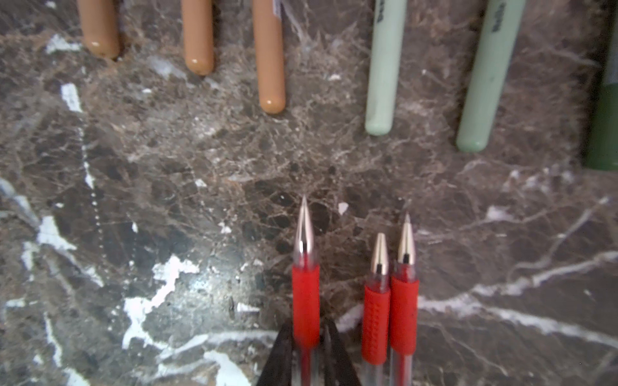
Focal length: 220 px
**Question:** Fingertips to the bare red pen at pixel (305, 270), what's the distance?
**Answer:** approx. 2.8 cm

